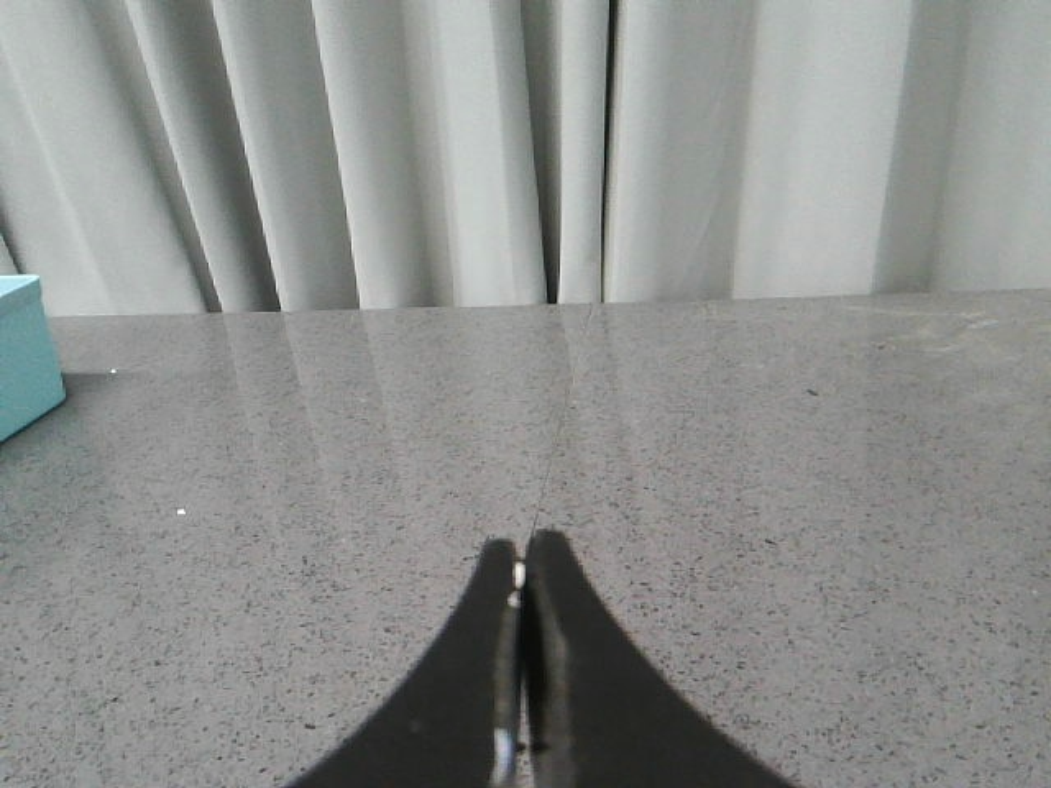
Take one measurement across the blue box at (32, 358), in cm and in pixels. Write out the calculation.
Real span ~ 10.9 cm
Endpoints: (32, 276), (32, 421)
Span in the image = 421 - 276 = 145 px
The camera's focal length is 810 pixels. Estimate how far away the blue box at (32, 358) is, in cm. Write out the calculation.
Distance = focal length * real span / span in the image = 810 * 10.9 / 145 = 60.9 cm
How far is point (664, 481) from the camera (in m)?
0.474
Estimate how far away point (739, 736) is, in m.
0.311
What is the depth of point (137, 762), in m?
0.326
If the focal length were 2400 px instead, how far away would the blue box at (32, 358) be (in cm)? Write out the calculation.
Distance = focal length * real span / span in the image = 2400 * 10.9 / 145 = 180.4 cm
